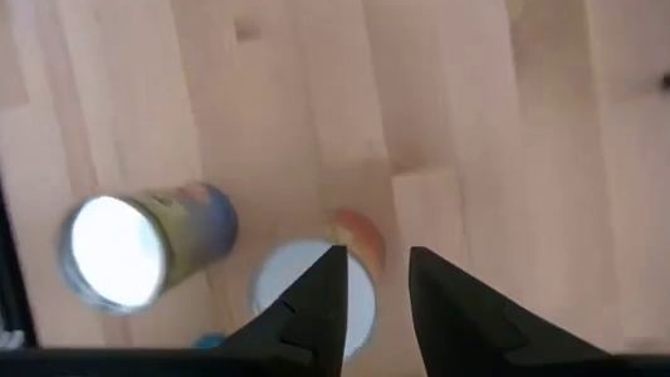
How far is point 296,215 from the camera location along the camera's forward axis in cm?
30.7

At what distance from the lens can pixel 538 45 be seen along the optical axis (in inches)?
10.44

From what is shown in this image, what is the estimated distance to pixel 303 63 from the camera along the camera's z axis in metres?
0.293

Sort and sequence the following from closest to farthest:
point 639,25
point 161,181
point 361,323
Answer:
point 361,323 → point 639,25 → point 161,181

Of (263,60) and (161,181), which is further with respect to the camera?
(161,181)

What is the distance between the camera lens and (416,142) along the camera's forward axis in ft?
0.938

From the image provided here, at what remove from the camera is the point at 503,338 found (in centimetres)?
5.8

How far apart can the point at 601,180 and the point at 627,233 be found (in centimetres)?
4.0

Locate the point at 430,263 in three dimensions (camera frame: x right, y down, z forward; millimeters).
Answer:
(21, 16, 88)

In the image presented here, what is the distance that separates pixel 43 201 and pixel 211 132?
0.165 m

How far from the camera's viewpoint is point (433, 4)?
0.274m

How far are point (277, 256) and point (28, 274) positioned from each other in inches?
11.17

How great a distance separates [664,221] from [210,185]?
0.320 metres

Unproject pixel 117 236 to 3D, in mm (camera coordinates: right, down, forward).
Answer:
(-120, 27, 225)

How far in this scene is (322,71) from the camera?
29.1 cm

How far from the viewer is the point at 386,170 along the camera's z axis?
29.2cm

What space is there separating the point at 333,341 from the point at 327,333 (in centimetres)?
1.1

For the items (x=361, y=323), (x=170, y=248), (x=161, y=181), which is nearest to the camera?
(x=361, y=323)

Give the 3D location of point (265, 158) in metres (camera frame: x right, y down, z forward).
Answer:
(-0.052, -0.022, 0.306)

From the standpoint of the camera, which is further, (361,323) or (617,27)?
(617,27)

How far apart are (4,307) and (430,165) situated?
38.6 centimetres

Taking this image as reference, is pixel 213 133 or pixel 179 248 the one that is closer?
pixel 179 248

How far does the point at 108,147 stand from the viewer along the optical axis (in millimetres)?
328
